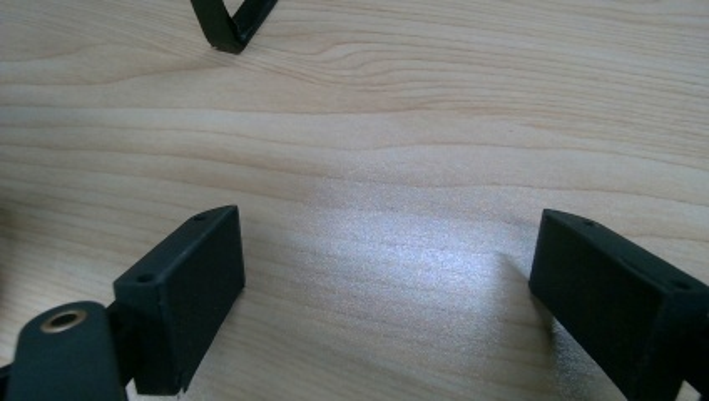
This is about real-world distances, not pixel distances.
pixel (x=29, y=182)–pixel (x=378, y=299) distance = 15.7 centimeters
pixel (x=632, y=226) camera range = 14.4 centimeters
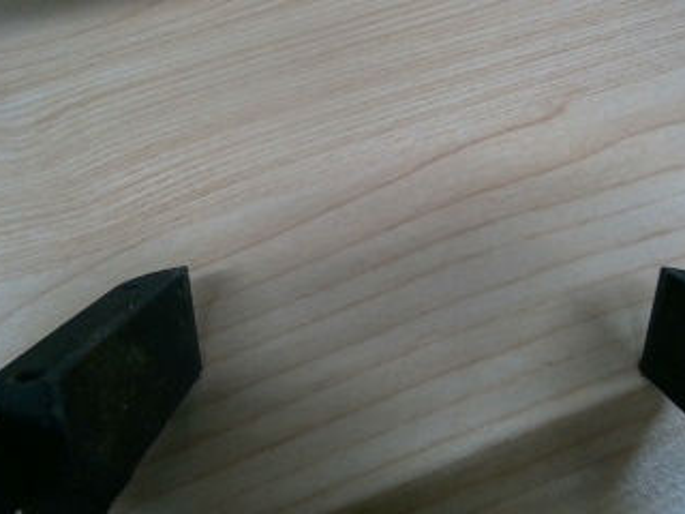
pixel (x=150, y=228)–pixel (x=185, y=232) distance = 1.1 centimeters
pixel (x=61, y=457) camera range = 6.6 centimeters
